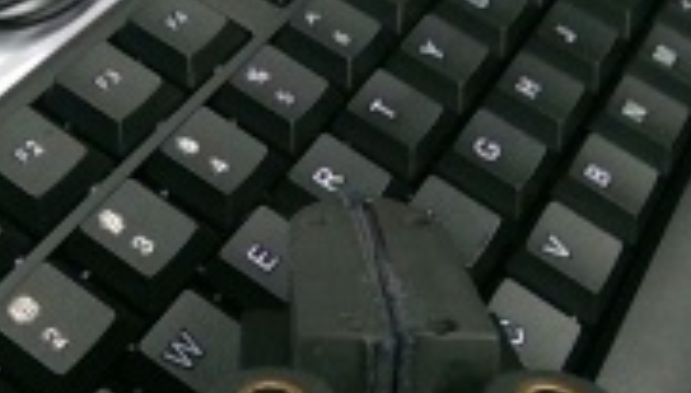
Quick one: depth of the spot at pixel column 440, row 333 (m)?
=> 0.078
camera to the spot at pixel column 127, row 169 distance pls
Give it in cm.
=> 13.4
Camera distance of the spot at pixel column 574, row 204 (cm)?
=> 14.8
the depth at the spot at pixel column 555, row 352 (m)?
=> 0.130
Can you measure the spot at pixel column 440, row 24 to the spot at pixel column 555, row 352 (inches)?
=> 2.7
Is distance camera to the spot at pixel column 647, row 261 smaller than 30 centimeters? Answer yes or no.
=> yes
